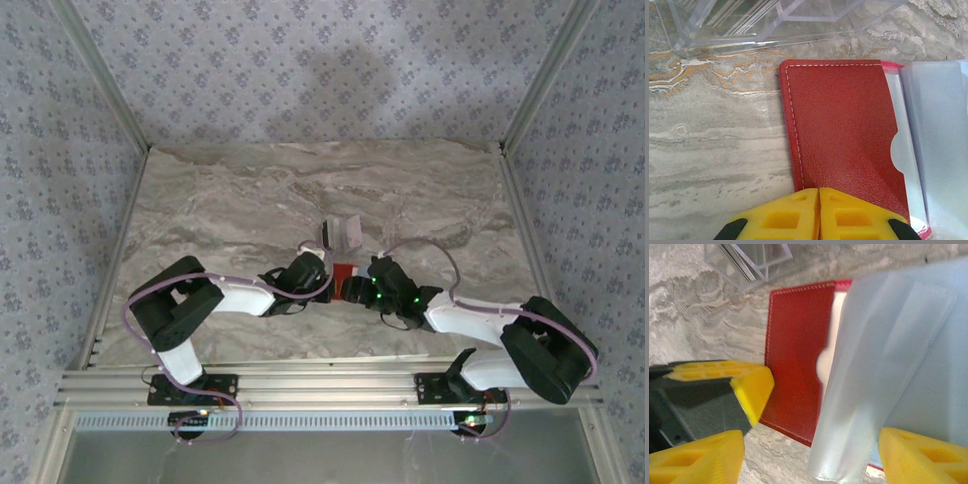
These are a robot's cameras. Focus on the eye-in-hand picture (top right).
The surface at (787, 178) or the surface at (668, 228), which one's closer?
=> The surface at (668, 228)
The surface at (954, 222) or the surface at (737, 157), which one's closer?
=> The surface at (737, 157)
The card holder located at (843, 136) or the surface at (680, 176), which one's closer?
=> The surface at (680, 176)
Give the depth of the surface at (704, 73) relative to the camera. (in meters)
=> Roughly 0.084 metres
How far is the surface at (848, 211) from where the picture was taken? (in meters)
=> Roughly 0.069 metres
